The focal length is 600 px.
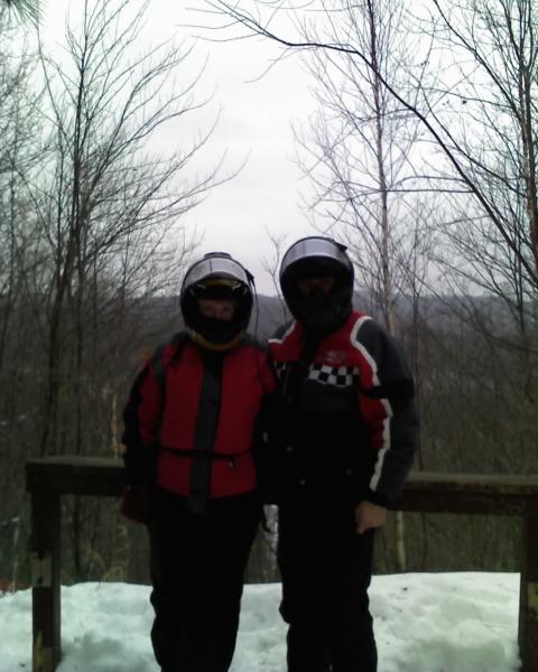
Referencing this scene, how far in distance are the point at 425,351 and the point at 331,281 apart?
10.00 m

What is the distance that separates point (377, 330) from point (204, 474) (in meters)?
0.78

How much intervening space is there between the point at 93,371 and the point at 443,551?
1074 cm

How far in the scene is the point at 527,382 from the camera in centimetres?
980

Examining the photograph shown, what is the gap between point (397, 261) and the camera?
8.39m

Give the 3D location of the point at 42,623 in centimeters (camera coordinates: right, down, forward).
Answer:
(-98, 124, 258)

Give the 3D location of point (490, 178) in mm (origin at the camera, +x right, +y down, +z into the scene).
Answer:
(1343, -955, 3645)

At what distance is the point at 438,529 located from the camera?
14570mm

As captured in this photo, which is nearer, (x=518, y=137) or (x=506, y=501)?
(x=506, y=501)

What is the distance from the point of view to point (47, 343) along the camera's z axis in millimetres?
6809

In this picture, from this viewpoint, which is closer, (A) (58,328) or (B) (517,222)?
(B) (517,222)

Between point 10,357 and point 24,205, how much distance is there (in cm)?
295

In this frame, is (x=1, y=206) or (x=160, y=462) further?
(x=1, y=206)

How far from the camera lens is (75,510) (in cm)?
689

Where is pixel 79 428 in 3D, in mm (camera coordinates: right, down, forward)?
(-2184, 1063, 6906)

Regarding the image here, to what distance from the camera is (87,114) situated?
223 inches

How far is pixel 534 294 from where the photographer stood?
4973 millimetres

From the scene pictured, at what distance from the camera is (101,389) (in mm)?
7520

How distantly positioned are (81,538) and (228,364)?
7589 millimetres

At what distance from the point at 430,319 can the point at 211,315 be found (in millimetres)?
9108

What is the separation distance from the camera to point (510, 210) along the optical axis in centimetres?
360

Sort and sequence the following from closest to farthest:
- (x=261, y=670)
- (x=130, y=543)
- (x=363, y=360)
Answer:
(x=363, y=360) < (x=261, y=670) < (x=130, y=543)

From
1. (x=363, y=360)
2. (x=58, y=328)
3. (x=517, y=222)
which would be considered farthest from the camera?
(x=58, y=328)
